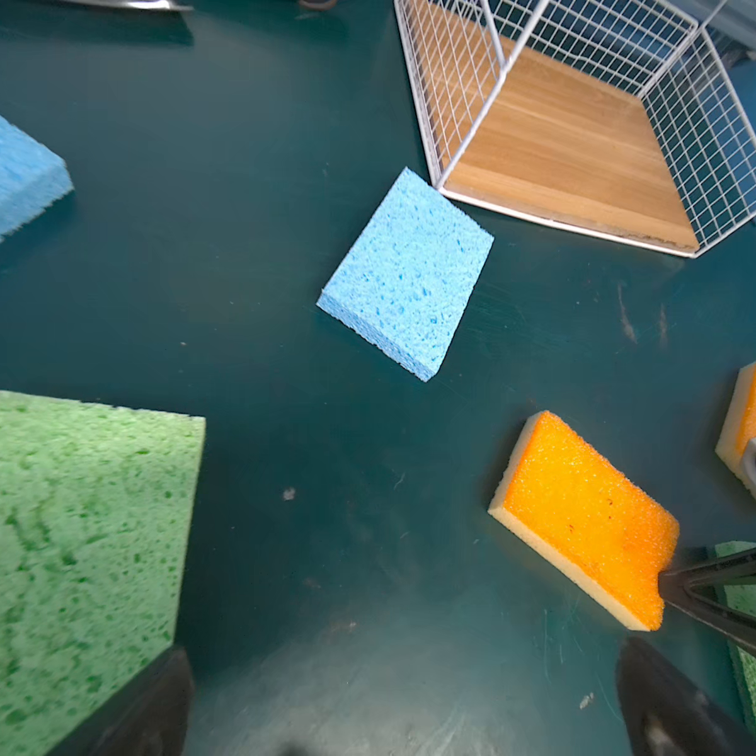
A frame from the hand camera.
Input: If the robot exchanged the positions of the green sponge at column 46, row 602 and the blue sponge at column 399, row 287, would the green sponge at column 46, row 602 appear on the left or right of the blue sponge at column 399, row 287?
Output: right
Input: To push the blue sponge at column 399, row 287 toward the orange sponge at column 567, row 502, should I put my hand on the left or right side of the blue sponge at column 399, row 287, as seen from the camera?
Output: left
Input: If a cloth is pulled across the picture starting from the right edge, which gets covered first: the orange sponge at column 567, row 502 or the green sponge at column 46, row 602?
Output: the orange sponge
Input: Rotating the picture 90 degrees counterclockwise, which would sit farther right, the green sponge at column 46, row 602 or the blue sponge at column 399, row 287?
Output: the green sponge
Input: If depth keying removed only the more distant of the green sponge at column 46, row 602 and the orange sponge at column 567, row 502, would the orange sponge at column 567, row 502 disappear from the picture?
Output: yes
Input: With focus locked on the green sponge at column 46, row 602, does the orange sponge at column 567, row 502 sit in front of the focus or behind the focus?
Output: behind the focus
